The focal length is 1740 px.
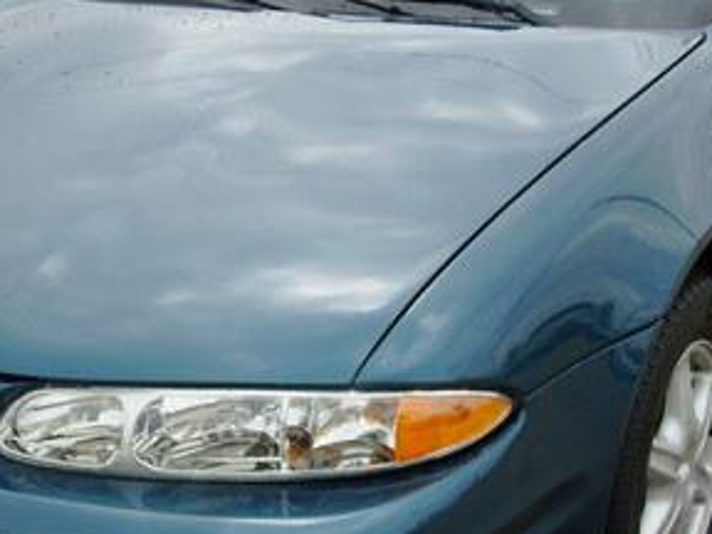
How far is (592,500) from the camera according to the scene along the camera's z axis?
8.24 feet

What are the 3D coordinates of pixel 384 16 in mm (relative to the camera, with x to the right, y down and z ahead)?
(52, -464, 3226)

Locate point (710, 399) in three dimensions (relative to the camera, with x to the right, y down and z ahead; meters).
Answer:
(0.60, 0.22, 2.99)

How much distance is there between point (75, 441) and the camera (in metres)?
2.29

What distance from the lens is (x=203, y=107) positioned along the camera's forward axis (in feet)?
9.38

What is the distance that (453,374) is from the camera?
2291 millimetres

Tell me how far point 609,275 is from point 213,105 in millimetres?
730

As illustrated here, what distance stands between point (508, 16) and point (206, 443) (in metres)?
1.25

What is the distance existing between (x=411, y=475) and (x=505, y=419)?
0.53 ft

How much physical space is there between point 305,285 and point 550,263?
14.1 inches

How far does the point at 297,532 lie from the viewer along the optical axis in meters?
2.19

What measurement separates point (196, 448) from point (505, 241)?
21.3 inches

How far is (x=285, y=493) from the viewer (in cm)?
224

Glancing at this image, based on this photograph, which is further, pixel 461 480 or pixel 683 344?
pixel 683 344

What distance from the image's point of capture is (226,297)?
2.37 metres

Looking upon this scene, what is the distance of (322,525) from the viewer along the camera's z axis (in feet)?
7.21

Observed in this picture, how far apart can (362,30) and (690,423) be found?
0.91m

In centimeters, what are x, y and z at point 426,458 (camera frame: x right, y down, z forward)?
(9, 25, 226)

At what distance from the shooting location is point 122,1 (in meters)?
3.47
